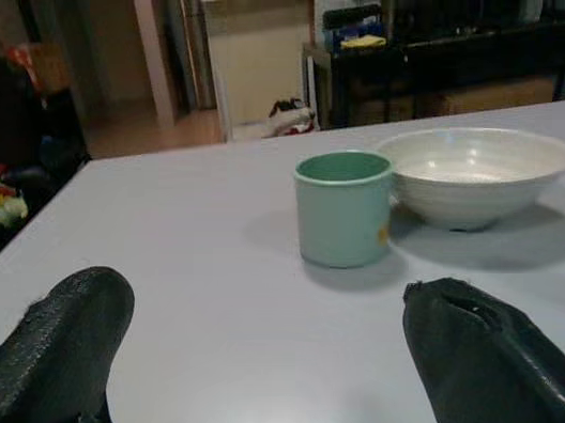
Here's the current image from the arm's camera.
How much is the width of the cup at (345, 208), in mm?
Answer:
76 millimetres
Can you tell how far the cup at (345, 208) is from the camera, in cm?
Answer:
33.6 centimetres
